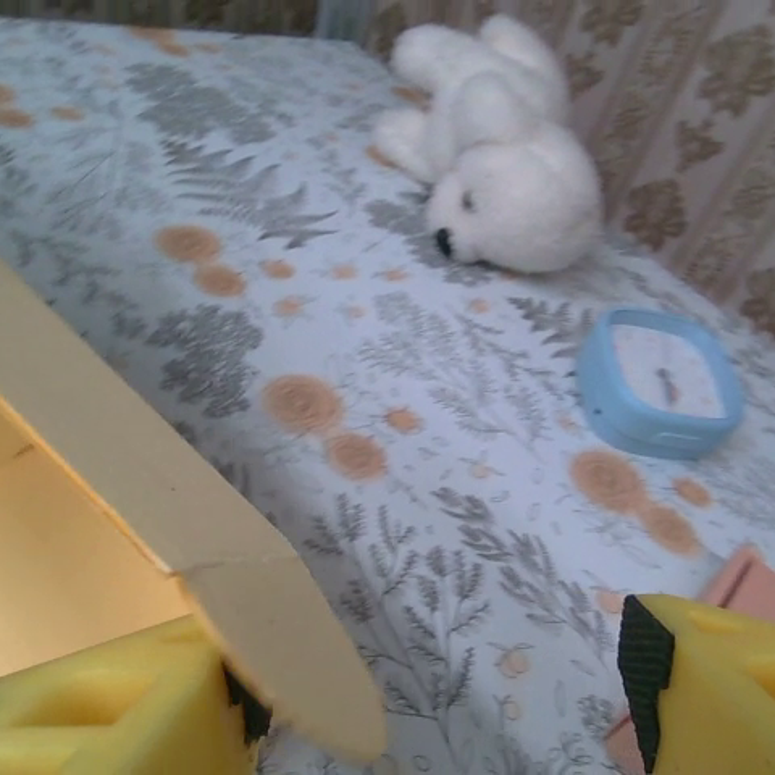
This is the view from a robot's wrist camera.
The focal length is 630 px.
1. Suppose the white plush toy located at (515, 202) was the goal and the gripper had been traveling to the left as the camera sees it. Has it overshot or stopped short?
overshot
2. If the gripper's lateral error is its position minus the white plush toy located at (515, 202)'s, with rightward positive in the camera view, is that error negative or positive?
negative
